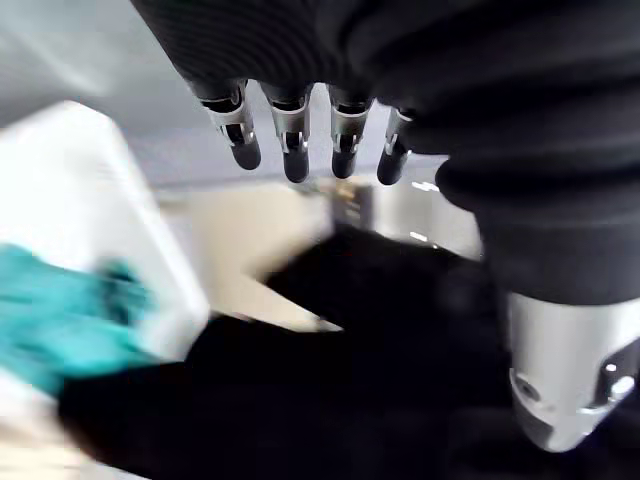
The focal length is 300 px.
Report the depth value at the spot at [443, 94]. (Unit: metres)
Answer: 0.049 meters.
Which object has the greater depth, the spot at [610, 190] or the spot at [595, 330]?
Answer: The spot at [595, 330].
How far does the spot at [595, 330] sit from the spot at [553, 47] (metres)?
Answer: 0.067 meters.
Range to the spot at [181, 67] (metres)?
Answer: 0.076 meters.
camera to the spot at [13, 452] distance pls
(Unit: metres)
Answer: 0.297 meters.
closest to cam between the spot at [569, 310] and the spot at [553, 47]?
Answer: The spot at [553, 47].
